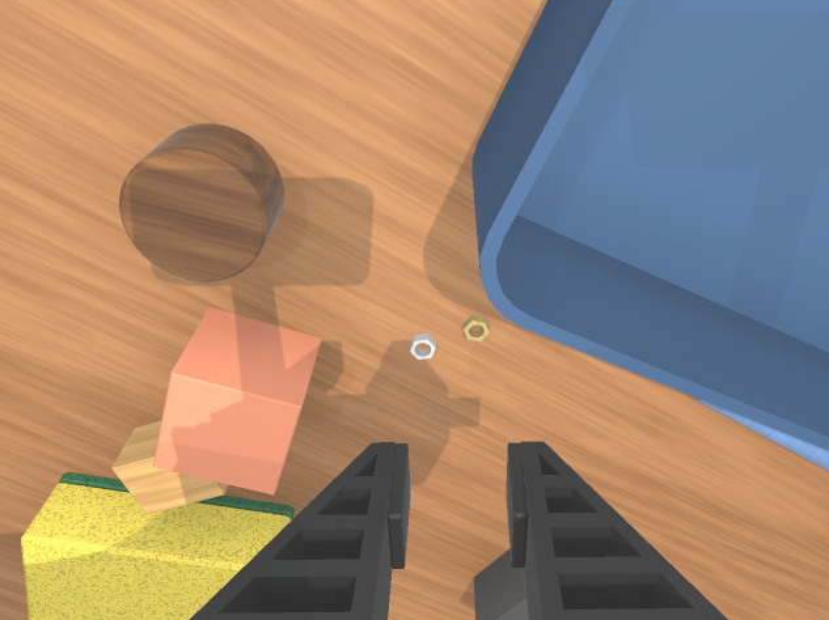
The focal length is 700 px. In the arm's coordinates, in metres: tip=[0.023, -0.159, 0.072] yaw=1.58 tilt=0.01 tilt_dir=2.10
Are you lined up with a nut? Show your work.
Nut: pixel (476, 334)
Spot straight below the gripper: (453, 197)
Offset right in the image: about 0.009 m
Offset up in the image: about -0.061 m
Image right, in the arm's axes = (cos(yaw), sin(yaw)) = (cos(1.58), sin(1.58)) = (-0.009, 1.000)
Image up, in the arm's axes = (-sin(yaw), cos(yaw)) = (-1.000, -0.009)
Move = offset right * image right + offset up * image up = 0.009 * (-0.009, 1.000) + (-0.061) * (-1.000, -0.009) = (0.061, 0.010) m
New position = tip + move = (0.023, -0.159) + (0.061, 0.010) = (0.084, -0.149) m
Length of the move = sqrt(0.061^2 + 0.010^2) = 0.062 m
Lined up (within 0.02 m)? 0.062 >= 0.02, so no
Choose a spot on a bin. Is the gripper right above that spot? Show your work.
Bin: pixel (736, 183)
Spot straight below the gripper: (453, 197)
Offset right in the image: about 0.108 m
Offset up in the image: about 0.006 m
Image right, in the arm's axes = (cos(yaw), sin(yaw)) = (cos(1.58), sin(1.58)) = (-0.009, 1.000)
Image up, in the arm's axes = (-sin(yaw), cos(yaw)) = (-1.000, -0.009)
Move = offset right * image right + offset up * image up = 0.108 * (-0.009, 1.000) + 0.006 * (-1.000, -0.009) = (-0.007, 0.108) m
New position = tip + move = (0.023, -0.159) + (-0.007, 0.108) = (0.016, -0.051) m
Length of the move = sqrt((-0.007)^2 + 0.108^2) = 0.108 m
Lined up (within 0.02 m)? 0.108 >= 0.02, so no
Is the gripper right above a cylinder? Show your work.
Cylinder: pixel (202, 203)
Spot straight below the gripper: (453, 197)
Offset right in the image: about -0.084 m
Offset up in the image: about 0.011 m
Image right, in the arm's axes = (cos(yaw), sin(yaw)) = (cos(1.58), sin(1.58)) = (-0.009, 1.000)
Image up, in the arm's axes = (-sin(yaw), cos(yaw)) = (-1.000, -0.009)
Move = offset right * image right + offset up * image up = -0.084 * (-0.009, 1.000) + 0.011 * (-1.000, -0.009) = (-0.010, -0.084) m
New position = tip + move = (0.023, -0.159) + (-0.010, -0.084) = (0.013, -0.243) m
Length of the move = sqrt((-0.010)^2 + (-0.084)^2) = 0.085 m
Lined up (within 0.02 m)? 0.085 >= 0.02, so no
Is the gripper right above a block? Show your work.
Block: pixel (236, 400)
Spot straight below the gripper: (453, 197)
Offset right in the image: about -0.080 m
Offset up in the image: about -0.060 m
Image right, in the arm's axes = (cos(yaw), sin(yaw)) = (cos(1.58), sin(1.58)) = (-0.009, 1.000)
Image up, in the arm's axes = (-sin(yaw), cos(yaw)) = (-1.000, -0.009)
Move = offset right * image right + offset up * image up = -0.080 * (-0.009, 1.000) + (-0.060) * (-1.000, -0.009) = (0.061, -0.079) m
New position = tip + move = (0.023, -0.159) + (0.061, -0.079) = (0.084, -0.238) m
Length of the move = sqrt(0.061^2 + (-0.079)^2) = 0.100 m
Lined up (within 0.02 m)? 0.100 >= 0.02, so no
